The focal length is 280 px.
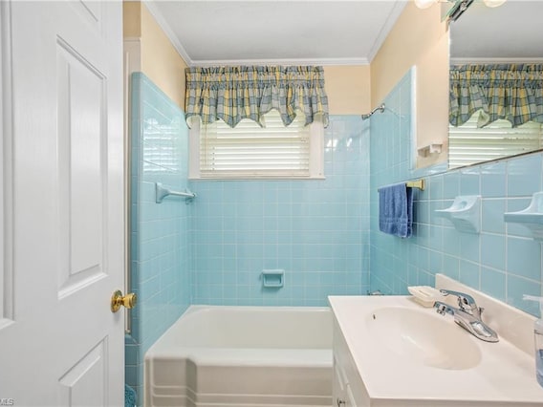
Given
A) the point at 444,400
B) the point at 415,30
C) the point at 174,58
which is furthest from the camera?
the point at 174,58

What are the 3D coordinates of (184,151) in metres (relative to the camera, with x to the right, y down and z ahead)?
(-0.69, -0.42, 2.29)

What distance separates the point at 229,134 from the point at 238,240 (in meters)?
0.90

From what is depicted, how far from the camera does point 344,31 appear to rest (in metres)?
1.93

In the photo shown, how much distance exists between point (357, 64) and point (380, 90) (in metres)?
0.39

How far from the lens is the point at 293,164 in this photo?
2.38 m

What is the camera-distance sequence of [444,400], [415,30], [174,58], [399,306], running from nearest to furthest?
[444,400]
[399,306]
[415,30]
[174,58]

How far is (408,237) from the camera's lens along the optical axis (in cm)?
156

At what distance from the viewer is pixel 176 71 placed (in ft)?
7.05

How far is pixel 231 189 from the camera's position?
94.0 inches

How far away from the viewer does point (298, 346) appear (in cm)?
223

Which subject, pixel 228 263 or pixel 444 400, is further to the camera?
pixel 228 263

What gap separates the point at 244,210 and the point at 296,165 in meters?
0.58

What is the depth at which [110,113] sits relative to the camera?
847 millimetres

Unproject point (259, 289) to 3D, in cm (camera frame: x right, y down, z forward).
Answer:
(-10, 72, 237)

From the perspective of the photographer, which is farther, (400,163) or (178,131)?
(178,131)

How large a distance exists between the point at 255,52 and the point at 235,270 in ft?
5.77

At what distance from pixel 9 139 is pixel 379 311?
1192mm

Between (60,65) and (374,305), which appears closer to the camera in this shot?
(60,65)

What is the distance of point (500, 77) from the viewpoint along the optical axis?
90cm

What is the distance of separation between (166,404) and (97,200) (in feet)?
4.86

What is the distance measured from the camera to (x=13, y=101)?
0.51 m

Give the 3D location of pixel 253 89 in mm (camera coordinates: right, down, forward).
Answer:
(-139, -915, 2272)
